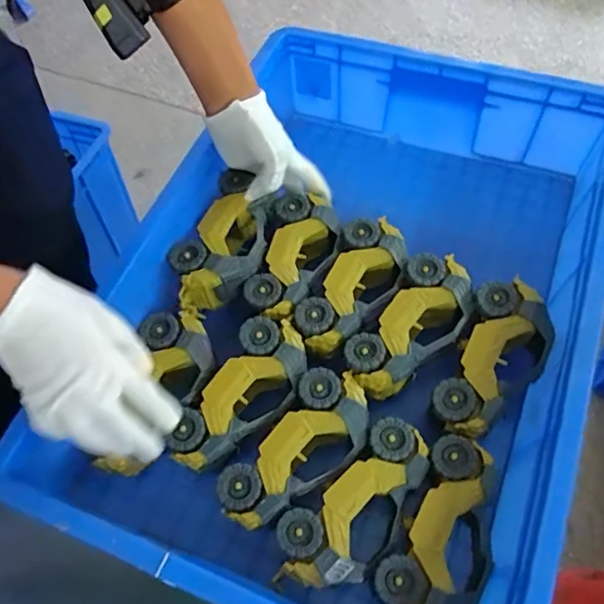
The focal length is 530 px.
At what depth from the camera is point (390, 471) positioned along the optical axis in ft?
1.415

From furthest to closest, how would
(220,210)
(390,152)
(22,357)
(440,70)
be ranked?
(390,152), (440,70), (220,210), (22,357)

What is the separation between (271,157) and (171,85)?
1.249 m

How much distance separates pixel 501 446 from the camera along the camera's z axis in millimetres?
478

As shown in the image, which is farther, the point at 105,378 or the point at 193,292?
the point at 193,292

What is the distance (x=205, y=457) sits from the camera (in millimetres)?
446

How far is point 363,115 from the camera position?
686 millimetres

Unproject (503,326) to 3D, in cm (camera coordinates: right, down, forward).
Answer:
(18.6, 2.4, 48.8)

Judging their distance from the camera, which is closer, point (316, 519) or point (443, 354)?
point (316, 519)

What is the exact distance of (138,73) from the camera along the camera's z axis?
1.557 metres

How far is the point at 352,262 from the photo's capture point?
538 millimetres

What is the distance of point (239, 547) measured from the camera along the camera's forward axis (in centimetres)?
45.9

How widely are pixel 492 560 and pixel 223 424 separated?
0.816 ft

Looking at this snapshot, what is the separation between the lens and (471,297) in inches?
20.00

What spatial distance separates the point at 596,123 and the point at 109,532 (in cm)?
60.8

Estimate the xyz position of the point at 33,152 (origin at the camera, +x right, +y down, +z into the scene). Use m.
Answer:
(-0.245, -0.135, 0.493)

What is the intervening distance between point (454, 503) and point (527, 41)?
163.0 cm

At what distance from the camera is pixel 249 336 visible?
0.496m

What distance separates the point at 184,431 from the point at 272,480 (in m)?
0.090

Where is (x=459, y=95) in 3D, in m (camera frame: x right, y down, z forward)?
(0.177, -0.231, 0.620)

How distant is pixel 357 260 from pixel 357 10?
59.32 inches

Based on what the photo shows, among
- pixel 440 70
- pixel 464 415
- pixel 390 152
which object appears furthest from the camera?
pixel 390 152

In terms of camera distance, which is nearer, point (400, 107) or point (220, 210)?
point (220, 210)
